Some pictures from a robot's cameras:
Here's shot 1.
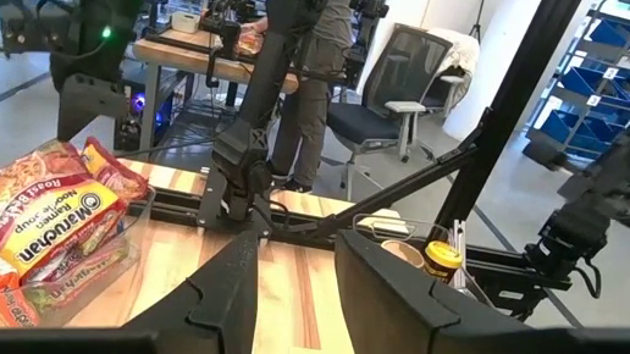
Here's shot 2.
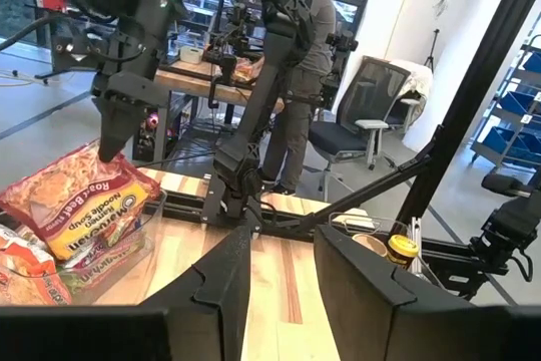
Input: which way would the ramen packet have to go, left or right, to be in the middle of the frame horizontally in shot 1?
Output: right
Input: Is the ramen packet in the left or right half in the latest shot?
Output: left
